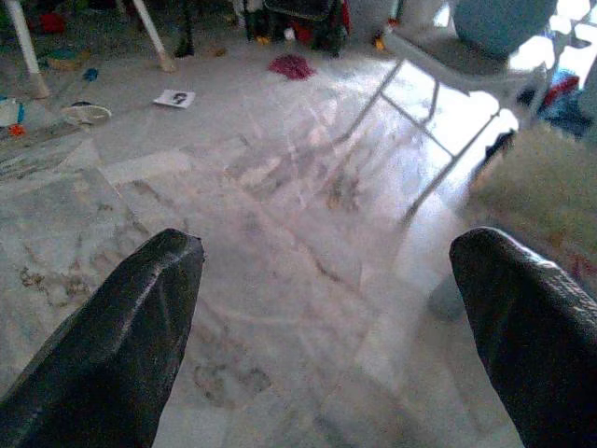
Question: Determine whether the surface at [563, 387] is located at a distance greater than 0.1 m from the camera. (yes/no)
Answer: no

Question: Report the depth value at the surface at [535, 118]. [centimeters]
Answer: 123

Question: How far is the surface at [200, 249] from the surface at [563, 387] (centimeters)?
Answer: 8

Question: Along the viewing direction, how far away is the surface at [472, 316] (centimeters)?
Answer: 9

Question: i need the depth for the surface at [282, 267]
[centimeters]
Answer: 101

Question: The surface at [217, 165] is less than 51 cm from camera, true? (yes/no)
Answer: no

